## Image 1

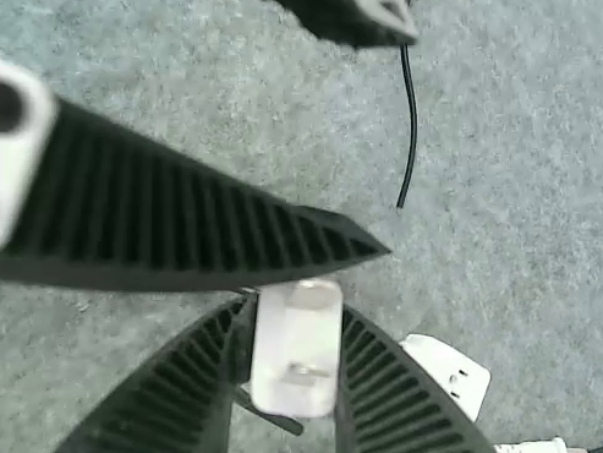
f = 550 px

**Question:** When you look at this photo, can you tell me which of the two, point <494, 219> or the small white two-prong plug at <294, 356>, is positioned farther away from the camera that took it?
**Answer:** point <494, 219>

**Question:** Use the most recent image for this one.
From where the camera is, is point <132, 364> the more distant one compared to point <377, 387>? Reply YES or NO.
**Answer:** YES.

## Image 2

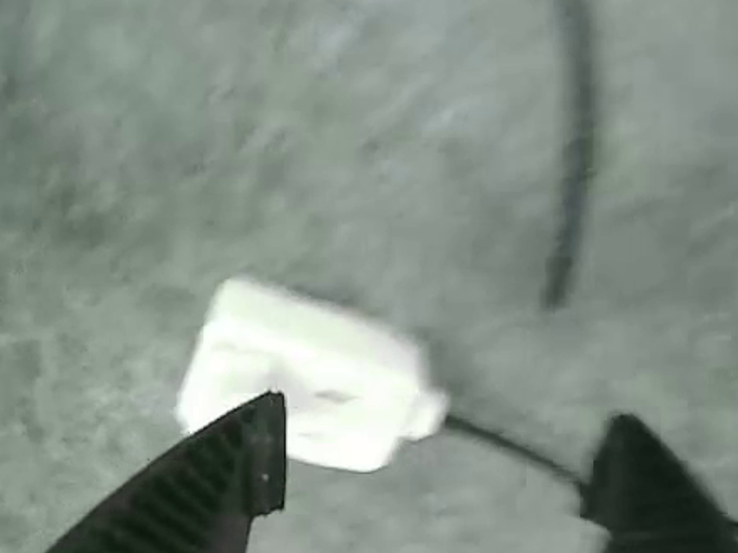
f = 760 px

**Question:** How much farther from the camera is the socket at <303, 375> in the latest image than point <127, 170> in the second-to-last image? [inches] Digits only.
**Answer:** 3.5

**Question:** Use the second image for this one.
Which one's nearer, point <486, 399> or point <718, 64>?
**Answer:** point <718, 64>

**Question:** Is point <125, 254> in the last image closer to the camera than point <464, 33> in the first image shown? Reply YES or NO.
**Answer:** YES.

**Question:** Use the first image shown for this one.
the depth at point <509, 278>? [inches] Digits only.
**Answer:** 12.7

